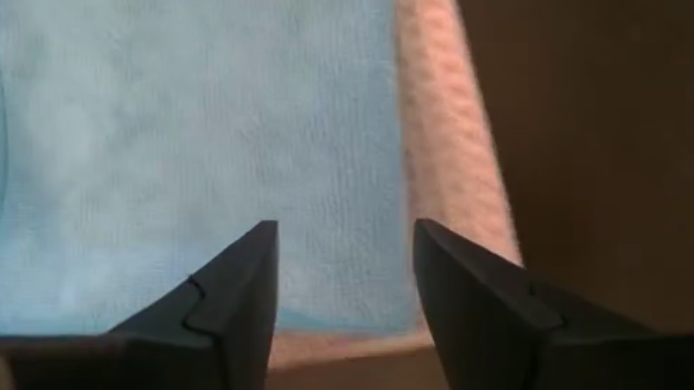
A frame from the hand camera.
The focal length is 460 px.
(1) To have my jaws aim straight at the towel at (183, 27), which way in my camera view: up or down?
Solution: Up.
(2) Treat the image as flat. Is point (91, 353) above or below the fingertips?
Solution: Below.
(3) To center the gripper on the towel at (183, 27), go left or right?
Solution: Left.
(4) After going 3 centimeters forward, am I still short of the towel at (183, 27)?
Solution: Yep.
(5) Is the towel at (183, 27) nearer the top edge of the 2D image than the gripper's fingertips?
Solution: Yep.
